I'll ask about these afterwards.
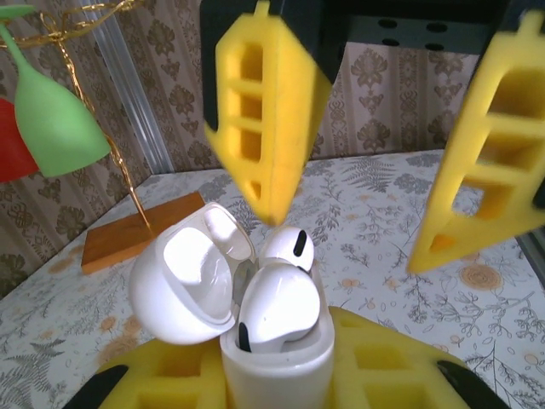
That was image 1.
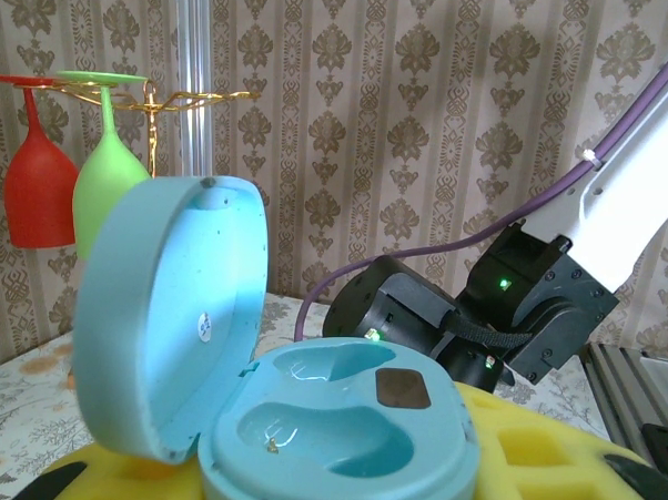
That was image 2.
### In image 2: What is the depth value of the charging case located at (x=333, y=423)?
2.6 inches

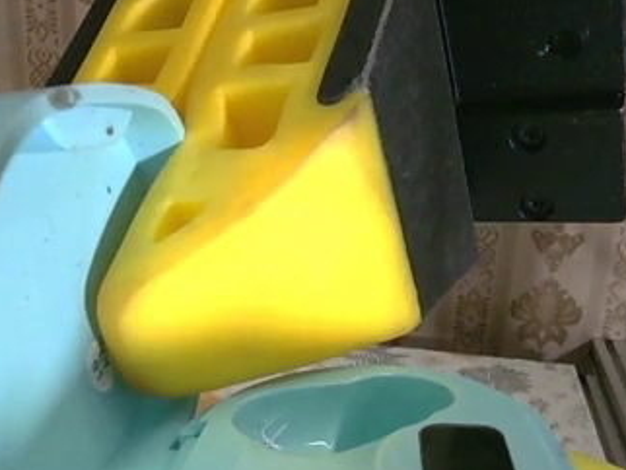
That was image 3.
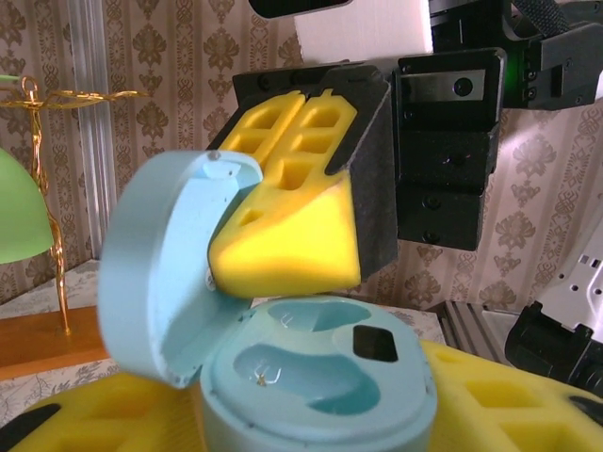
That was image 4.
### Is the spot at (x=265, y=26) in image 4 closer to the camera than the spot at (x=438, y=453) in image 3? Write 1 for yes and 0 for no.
0

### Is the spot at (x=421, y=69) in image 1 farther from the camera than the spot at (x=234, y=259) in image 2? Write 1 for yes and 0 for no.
1

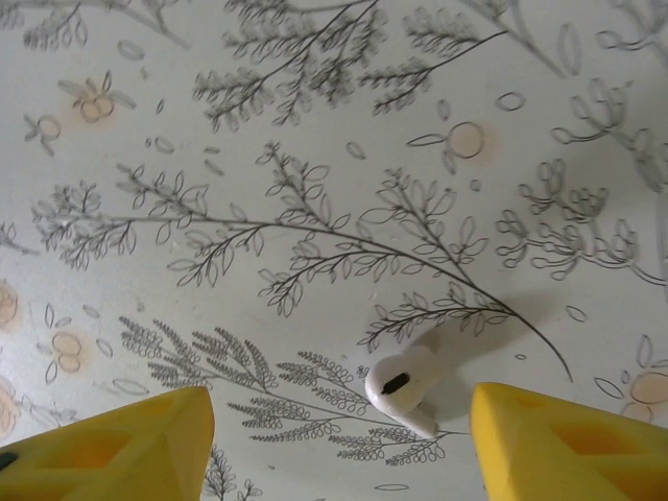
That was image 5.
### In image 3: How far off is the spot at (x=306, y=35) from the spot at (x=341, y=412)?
1.9 inches

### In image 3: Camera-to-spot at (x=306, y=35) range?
3.8 inches

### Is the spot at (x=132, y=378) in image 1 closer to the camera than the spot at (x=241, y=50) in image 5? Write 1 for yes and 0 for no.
1

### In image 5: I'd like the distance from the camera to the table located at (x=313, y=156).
4.2 inches

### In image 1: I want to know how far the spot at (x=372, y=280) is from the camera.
14.9 inches

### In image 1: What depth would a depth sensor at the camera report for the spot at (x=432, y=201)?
3.2 inches

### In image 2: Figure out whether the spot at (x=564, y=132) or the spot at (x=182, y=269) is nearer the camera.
the spot at (x=182, y=269)

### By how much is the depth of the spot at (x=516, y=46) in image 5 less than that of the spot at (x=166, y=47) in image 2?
25.3 inches

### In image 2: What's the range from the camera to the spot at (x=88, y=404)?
1.9 inches

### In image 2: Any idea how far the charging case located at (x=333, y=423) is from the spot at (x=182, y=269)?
1.3 inches

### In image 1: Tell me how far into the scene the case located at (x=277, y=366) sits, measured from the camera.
2.1 inches

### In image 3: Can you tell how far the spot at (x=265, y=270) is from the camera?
3.3 inches

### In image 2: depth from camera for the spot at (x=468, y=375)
10.8 inches

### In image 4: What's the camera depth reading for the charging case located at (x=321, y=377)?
2.6 inches

